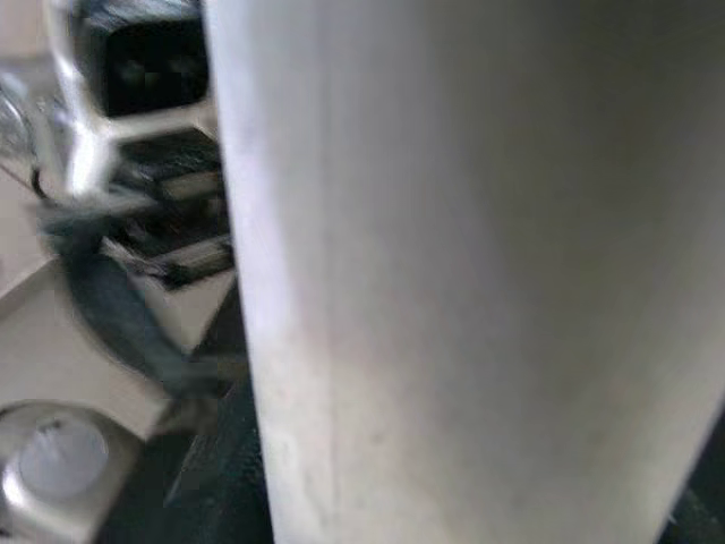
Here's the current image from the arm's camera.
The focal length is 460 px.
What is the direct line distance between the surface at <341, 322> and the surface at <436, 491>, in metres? Approximately 0.026 metres.
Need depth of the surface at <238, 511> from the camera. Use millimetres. Maybe 61 millimetres.
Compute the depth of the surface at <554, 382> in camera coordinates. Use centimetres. 5.1 centimetres from the camera.
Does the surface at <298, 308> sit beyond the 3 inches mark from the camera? no
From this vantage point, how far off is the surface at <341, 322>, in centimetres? 5.3 centimetres, roughly.
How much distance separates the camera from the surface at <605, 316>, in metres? Close to 0.048 metres.
